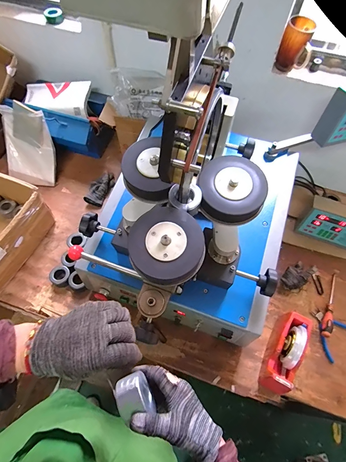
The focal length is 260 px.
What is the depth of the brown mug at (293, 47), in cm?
76.8
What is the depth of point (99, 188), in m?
1.006
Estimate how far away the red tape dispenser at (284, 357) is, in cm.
70.8
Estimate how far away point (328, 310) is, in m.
0.799
